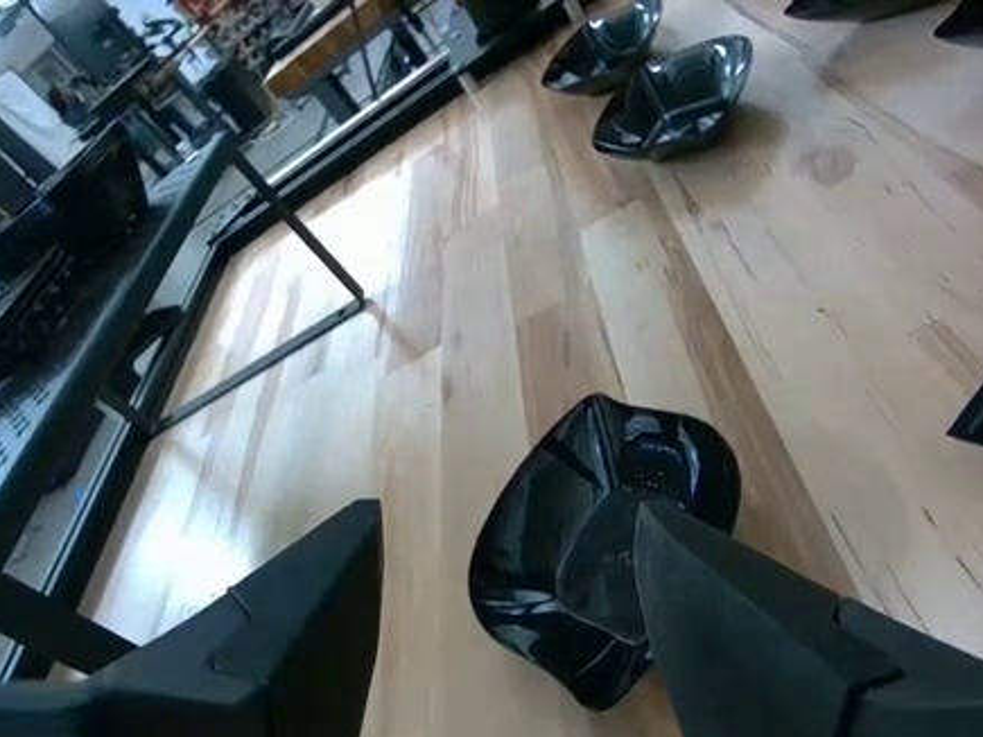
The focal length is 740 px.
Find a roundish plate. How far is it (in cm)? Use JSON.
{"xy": [609, 543], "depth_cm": 21.9}
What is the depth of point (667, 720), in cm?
19.9
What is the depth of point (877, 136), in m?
0.303
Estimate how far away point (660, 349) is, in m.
0.297
